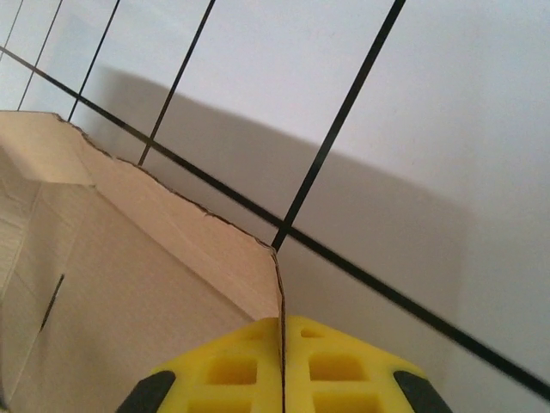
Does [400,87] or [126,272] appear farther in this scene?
[126,272]

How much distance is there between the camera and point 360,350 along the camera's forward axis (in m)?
0.07

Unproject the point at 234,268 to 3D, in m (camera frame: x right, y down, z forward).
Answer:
(-0.016, 0.023, 0.137)

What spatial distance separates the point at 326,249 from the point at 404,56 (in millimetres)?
69

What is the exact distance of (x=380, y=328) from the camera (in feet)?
0.33

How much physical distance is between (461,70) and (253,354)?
0.10 meters

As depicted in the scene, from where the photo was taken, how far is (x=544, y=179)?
0.281 ft

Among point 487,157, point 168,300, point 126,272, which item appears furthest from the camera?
point 126,272

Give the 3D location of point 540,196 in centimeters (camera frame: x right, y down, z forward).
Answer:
(6.8, -0.3, 8.5)

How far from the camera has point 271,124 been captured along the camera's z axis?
0.14 meters

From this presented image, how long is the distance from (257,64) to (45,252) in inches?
7.28

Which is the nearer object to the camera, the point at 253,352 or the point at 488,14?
the point at 253,352

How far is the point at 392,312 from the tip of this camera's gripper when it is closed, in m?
0.03

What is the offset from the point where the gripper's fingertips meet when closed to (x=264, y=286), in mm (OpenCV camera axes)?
(-6, -6, 35)

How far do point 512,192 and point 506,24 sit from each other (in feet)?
0.16

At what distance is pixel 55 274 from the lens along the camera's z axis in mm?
211

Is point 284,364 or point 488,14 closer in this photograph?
point 284,364

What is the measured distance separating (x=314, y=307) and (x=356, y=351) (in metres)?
0.04

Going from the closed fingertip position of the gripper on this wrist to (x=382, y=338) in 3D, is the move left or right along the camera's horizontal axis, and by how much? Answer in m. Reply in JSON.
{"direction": "right", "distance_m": 0.030}

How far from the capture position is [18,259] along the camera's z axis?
23.6 cm

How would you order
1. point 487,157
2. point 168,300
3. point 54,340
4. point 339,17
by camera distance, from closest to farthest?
1. point 487,157
2. point 339,17
3. point 168,300
4. point 54,340

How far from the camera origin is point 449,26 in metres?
0.10

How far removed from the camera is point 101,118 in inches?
8.43

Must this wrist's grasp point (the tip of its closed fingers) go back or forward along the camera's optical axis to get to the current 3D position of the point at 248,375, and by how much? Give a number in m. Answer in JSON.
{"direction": "back", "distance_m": 0.021}

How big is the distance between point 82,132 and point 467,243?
0.751 ft

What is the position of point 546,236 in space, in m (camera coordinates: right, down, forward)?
(0.067, 0.006, 0.084)

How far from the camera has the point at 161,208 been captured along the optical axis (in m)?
0.17
